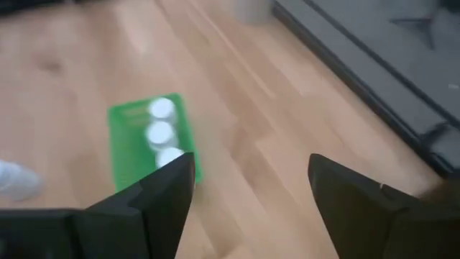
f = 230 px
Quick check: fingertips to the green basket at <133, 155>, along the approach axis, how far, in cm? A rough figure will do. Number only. 25
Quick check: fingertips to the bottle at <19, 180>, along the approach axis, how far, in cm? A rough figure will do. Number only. 17
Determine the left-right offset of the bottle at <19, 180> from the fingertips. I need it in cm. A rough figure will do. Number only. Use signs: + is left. +29
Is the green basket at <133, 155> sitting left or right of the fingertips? left
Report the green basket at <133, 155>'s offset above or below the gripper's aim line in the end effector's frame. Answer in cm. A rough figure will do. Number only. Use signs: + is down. +12
